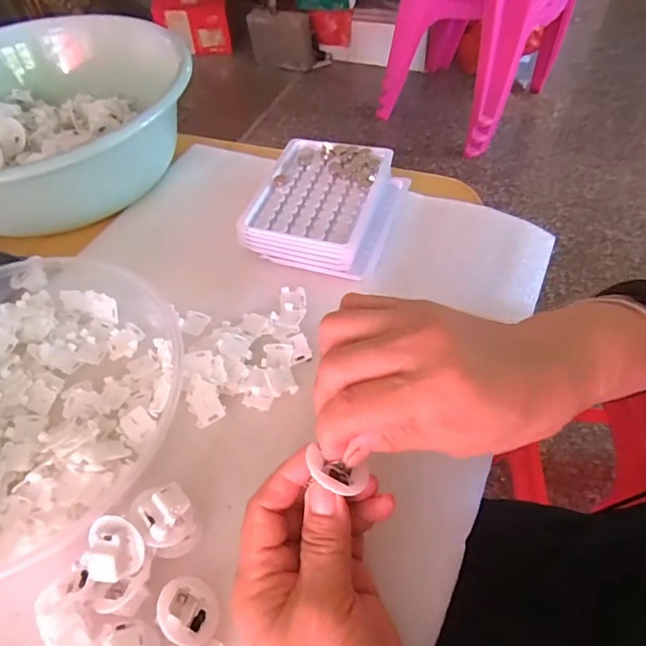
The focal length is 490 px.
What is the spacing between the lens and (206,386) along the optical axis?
0.320 m

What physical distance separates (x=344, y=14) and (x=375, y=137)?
64.4cm

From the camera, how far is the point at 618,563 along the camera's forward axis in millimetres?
323

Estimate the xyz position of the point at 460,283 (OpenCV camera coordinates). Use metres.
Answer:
(0.111, -0.031, 0.397)

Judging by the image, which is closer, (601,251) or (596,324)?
(596,324)

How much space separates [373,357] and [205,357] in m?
0.159

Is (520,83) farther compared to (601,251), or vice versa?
(520,83)

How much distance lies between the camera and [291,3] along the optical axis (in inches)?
82.58

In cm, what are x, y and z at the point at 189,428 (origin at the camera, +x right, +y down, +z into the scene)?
(-8.7, 7.0, 31.2)

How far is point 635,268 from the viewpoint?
1.367m

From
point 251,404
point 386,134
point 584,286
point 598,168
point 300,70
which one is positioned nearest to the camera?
point 251,404

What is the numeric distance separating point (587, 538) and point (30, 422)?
0.390 metres

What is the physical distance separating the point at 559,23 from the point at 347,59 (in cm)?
87.9

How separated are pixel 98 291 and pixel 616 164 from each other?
5.905 feet

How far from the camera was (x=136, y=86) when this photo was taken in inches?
21.93

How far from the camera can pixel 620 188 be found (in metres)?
1.605

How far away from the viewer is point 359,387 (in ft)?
0.674

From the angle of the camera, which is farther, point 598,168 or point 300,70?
point 300,70

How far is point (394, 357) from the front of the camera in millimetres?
205

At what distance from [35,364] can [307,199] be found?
0.242 metres

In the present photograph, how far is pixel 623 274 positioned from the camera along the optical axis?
54.04 inches

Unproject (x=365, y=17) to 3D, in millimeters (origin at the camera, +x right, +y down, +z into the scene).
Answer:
(174, -1275, 2112)

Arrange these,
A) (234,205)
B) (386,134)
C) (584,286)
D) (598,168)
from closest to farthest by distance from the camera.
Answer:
(234,205) → (584,286) → (598,168) → (386,134)
